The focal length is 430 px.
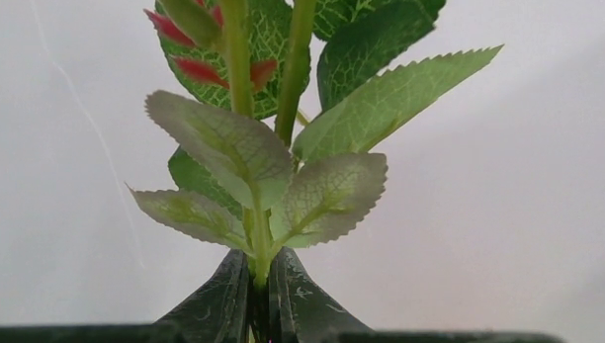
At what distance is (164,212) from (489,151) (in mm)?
450

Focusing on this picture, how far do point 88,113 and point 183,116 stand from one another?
1.179ft

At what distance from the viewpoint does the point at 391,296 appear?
587 mm

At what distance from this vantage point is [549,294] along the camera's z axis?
24.89 inches

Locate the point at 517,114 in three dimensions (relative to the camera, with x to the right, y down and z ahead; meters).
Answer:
(0.224, -0.059, 0.465)

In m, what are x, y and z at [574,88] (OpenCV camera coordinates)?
(0.278, -0.084, 0.460)

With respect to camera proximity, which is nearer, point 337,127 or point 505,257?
point 337,127

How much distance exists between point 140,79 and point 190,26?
0.320 m

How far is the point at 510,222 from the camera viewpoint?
21.44 inches

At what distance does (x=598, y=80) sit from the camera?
0.459 metres

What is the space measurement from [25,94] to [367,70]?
0.387 m

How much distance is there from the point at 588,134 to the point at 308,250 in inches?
13.29

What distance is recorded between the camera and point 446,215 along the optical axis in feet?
1.718

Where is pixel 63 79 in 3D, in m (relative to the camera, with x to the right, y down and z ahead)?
(-0.217, -0.083, 0.375)

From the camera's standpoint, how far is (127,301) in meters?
0.527

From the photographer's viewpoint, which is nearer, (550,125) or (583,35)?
(583,35)

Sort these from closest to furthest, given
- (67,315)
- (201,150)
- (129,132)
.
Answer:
(201,150) < (129,132) < (67,315)

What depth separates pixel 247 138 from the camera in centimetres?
8.9

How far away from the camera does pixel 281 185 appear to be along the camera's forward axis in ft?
0.317

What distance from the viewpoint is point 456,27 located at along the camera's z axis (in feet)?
1.339

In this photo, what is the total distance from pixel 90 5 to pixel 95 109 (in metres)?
0.092

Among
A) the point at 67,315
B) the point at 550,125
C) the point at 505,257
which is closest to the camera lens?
the point at 550,125

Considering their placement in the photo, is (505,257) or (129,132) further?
(505,257)
